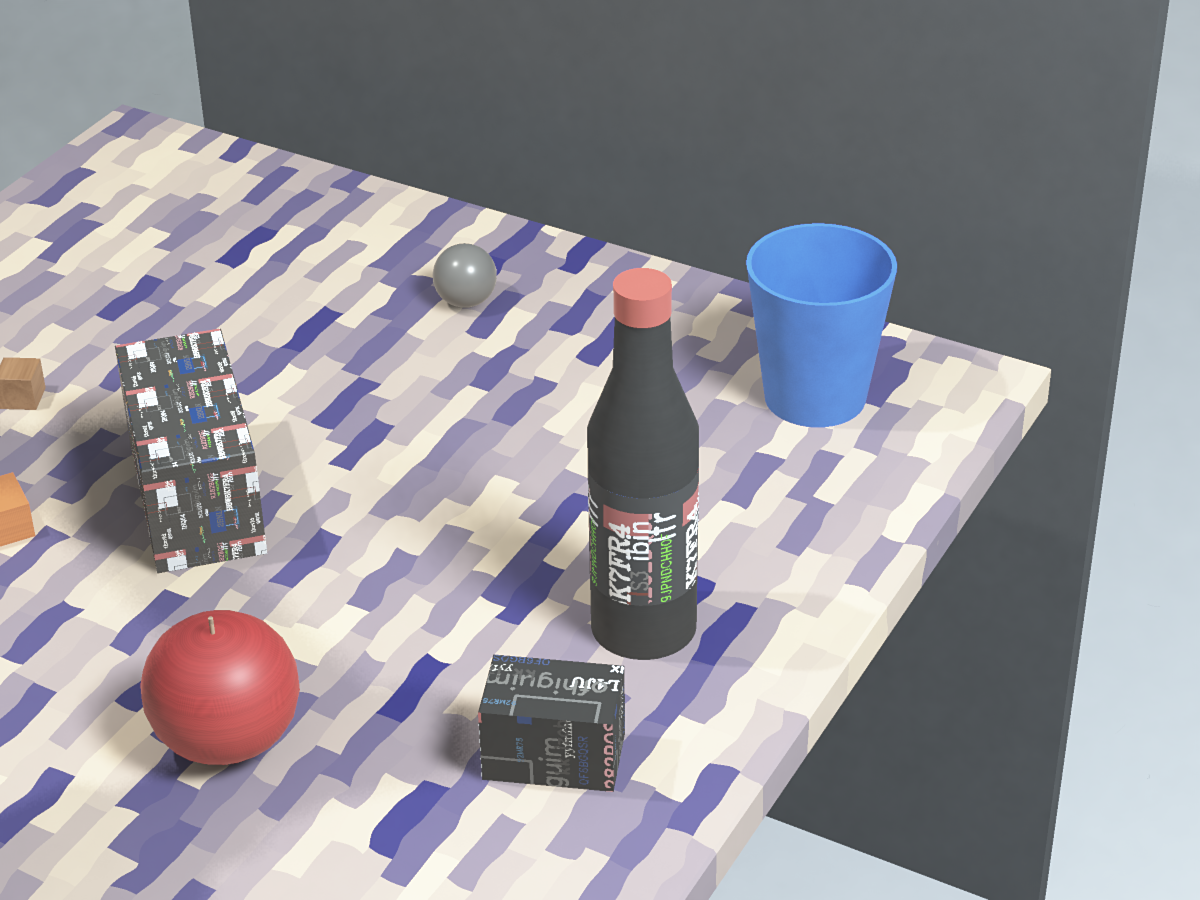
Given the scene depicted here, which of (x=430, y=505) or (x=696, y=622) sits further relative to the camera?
(x=430, y=505)

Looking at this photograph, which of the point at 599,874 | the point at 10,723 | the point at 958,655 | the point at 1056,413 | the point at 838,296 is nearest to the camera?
the point at 599,874

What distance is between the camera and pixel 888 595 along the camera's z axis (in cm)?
142.9

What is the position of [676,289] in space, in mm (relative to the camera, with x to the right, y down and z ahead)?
(52, -108, 1683)

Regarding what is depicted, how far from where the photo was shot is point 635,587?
1356mm

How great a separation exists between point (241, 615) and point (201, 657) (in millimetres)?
40

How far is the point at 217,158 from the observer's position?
5.999ft

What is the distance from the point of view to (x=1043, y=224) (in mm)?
1676

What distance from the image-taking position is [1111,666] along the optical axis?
7.519 feet

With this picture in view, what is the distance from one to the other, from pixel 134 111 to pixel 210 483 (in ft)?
1.81

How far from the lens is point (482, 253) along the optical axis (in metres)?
1.65

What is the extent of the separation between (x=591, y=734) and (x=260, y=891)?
7.29 inches

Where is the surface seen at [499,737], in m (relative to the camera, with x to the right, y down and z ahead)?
(-0.052, 0.149, 1.293)

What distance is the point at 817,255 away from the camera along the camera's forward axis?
156.5 cm

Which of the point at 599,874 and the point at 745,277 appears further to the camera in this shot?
the point at 745,277

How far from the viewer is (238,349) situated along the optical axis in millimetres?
1634

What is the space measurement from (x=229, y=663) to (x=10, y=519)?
251mm
